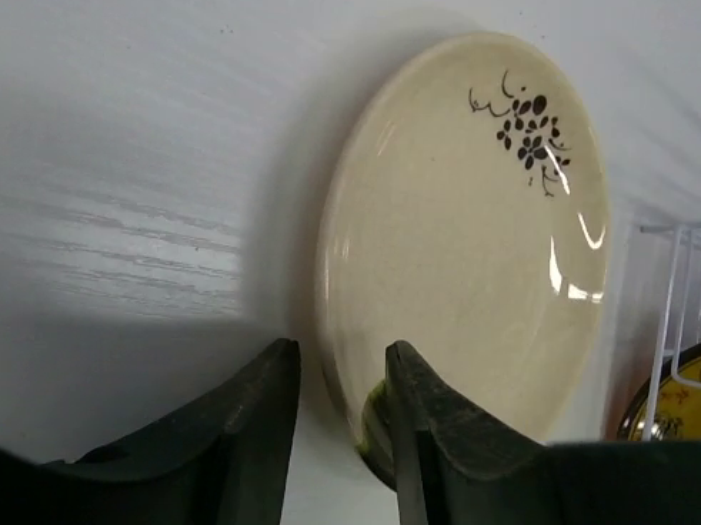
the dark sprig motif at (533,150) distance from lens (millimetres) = 206
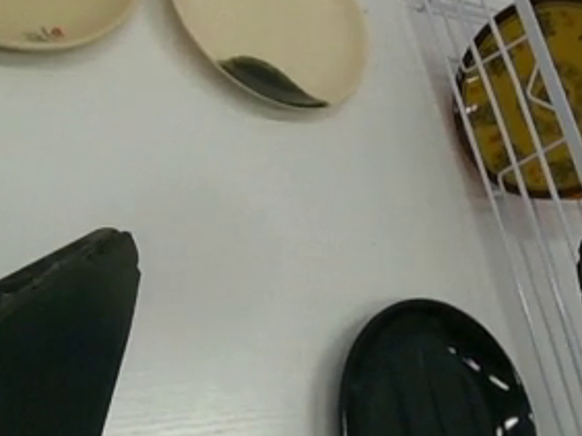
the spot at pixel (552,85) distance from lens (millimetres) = 482
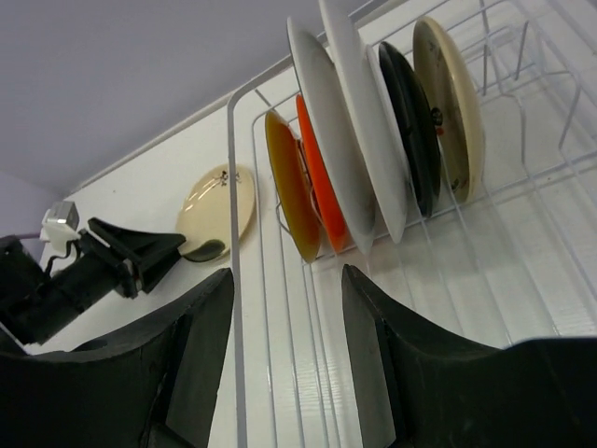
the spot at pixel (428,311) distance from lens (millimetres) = 321
